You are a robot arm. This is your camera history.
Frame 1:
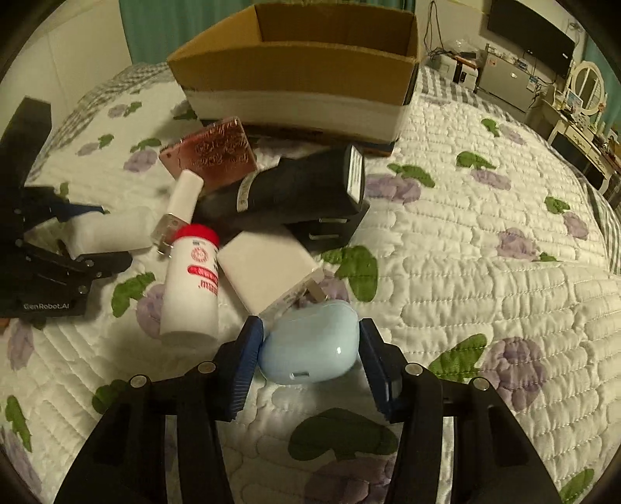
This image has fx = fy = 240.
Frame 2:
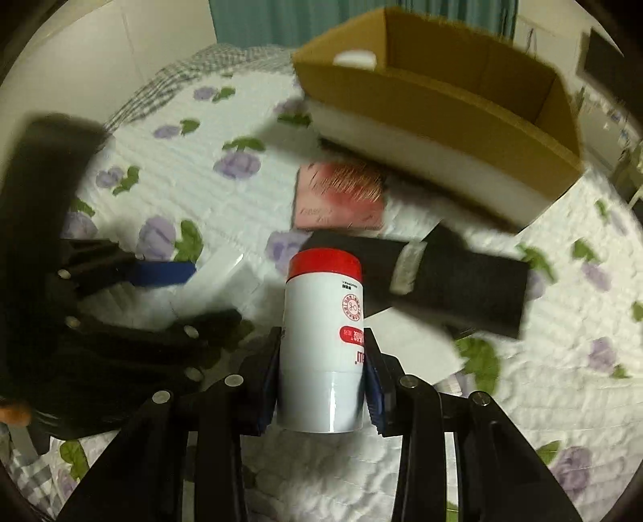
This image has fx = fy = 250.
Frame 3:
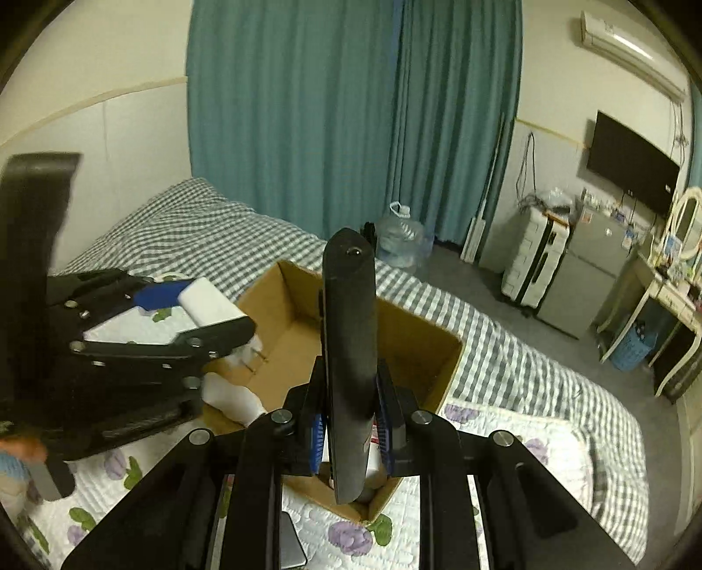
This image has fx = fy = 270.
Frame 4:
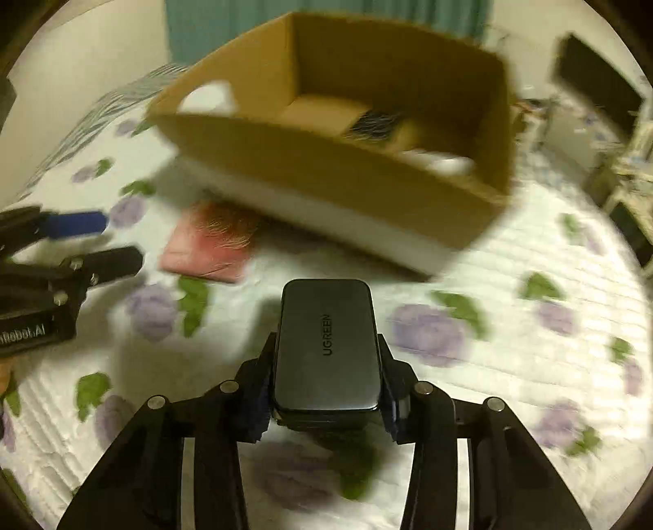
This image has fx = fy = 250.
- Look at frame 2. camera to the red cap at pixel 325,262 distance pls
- approx. 10.2 cm
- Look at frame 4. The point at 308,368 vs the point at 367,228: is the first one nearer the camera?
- yes
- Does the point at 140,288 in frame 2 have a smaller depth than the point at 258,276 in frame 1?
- no
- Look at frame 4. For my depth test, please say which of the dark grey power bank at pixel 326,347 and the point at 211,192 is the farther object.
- the point at 211,192
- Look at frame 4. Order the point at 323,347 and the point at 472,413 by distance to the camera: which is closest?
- the point at 472,413
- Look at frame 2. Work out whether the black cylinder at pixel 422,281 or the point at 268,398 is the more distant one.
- the black cylinder at pixel 422,281
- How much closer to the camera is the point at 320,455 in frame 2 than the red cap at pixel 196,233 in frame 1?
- 3.6 cm
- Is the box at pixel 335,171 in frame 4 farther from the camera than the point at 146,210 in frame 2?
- no
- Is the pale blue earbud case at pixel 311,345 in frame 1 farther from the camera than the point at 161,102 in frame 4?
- no
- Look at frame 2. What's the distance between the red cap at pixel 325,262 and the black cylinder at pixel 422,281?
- approx. 4.7 cm
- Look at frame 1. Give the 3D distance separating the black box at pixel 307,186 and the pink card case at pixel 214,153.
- approx. 10.2 cm
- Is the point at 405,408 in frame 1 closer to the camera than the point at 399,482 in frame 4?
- yes
